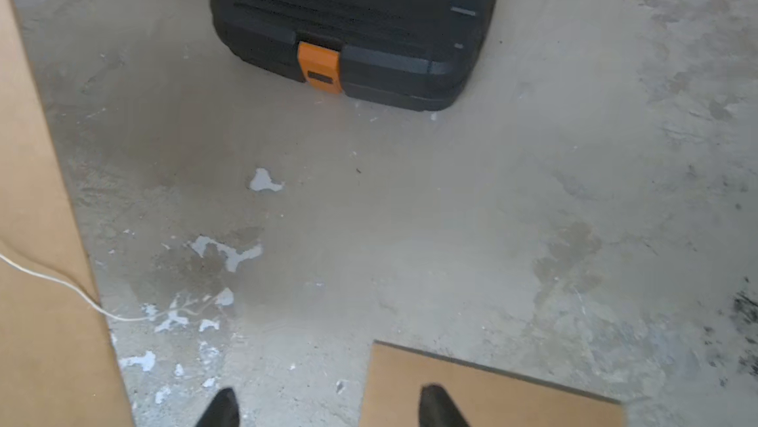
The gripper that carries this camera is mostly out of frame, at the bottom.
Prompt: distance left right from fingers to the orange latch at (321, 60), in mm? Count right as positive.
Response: -6

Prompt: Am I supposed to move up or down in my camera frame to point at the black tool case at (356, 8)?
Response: up

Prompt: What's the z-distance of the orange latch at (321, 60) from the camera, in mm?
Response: 384

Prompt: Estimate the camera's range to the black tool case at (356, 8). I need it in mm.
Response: 386

